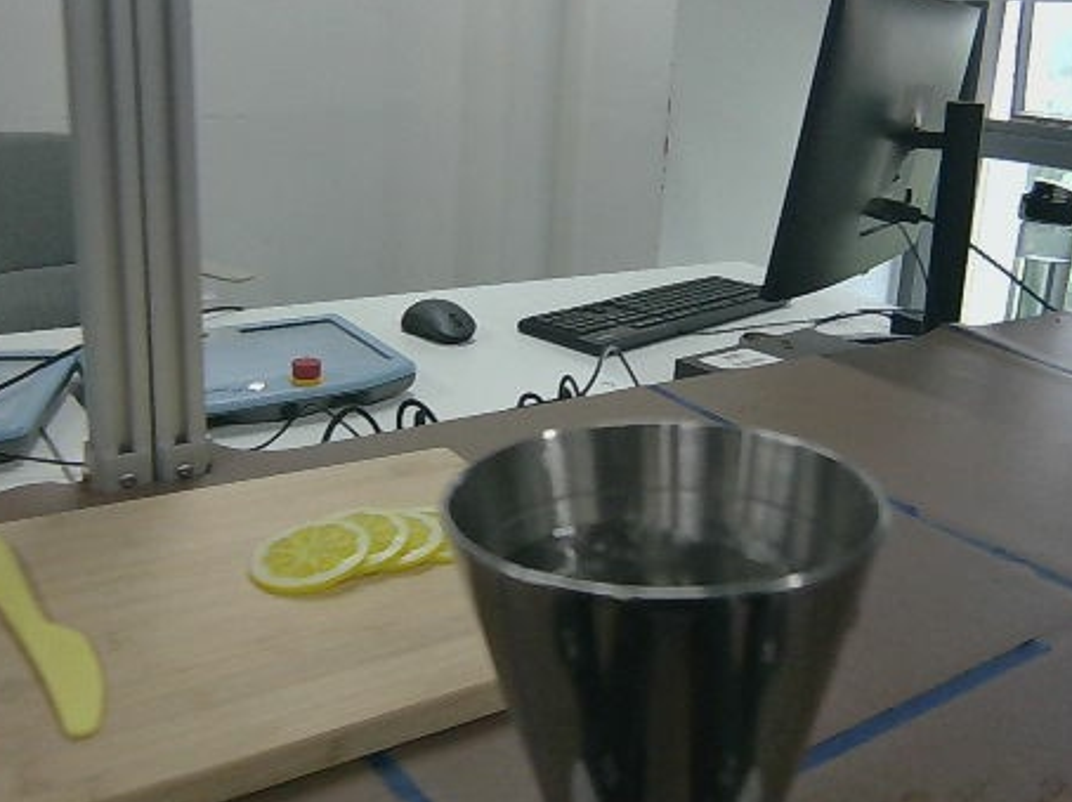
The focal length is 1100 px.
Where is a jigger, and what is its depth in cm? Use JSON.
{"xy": [669, 647], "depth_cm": 10.3}
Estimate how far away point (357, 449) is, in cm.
73.0
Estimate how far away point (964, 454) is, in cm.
80.4
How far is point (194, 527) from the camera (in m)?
0.574
